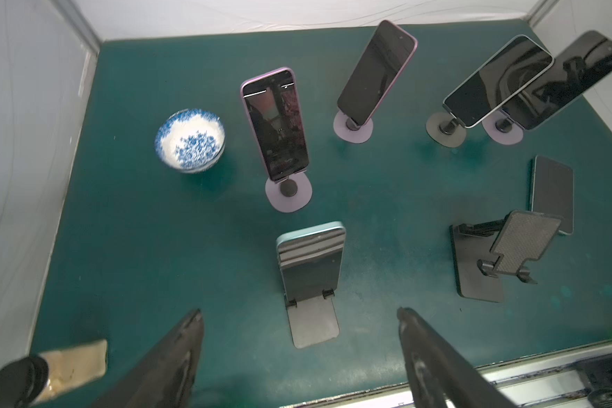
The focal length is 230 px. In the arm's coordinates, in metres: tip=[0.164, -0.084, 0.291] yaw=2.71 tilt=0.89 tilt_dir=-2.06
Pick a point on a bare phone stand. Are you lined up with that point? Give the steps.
Bare phone stand: at (494, 246)
Going straight down, the gripper lands at: (288, 310)
Error right in the picture ≈ 0.279 m
Error up in the picture ≈ 0.073 m
Picture right, in the arm's axes = (cos(yaw), sin(yaw)) = (cos(2.71), sin(2.71)) = (-0.908, 0.418)
Picture up, in the arm's axes = (-sin(yaw), cos(yaw)) = (-0.418, -0.908)
Move = error right × picture right + error up × picture up = 0.279 × (-0.908, 0.418) + 0.073 × (-0.418, -0.908) = (-0.284, 0.050) m
Goal = tip + move = (0.164, -0.084) + (-0.284, 0.050) = (-0.120, -0.034) m
Distance to move = √((-0.284)² + 0.050²) = 0.288 m
Lined up (within 0.02 m)? 0.288 ≥ 0.02, so no
